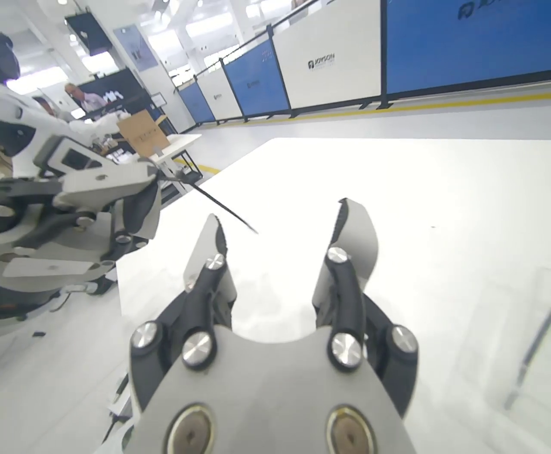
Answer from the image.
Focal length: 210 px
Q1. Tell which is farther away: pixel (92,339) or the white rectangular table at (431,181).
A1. Looks like pixel (92,339).

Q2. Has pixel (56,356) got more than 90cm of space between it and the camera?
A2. yes

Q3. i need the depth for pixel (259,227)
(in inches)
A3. Approximately 13.6in.

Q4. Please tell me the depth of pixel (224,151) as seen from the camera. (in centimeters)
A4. I'd estimate 289.6cm.

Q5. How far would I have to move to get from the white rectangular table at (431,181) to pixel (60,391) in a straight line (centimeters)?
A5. Straight line: 185.2cm.

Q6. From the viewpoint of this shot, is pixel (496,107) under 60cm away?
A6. no

